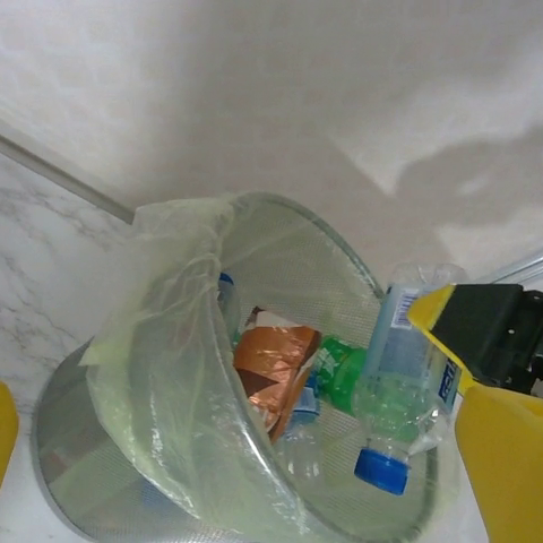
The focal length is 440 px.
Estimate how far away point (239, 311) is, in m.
0.471
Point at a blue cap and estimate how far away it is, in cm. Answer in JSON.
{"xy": [385, 472], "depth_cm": 28.4}
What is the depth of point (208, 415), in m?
0.232
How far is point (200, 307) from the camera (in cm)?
24.3
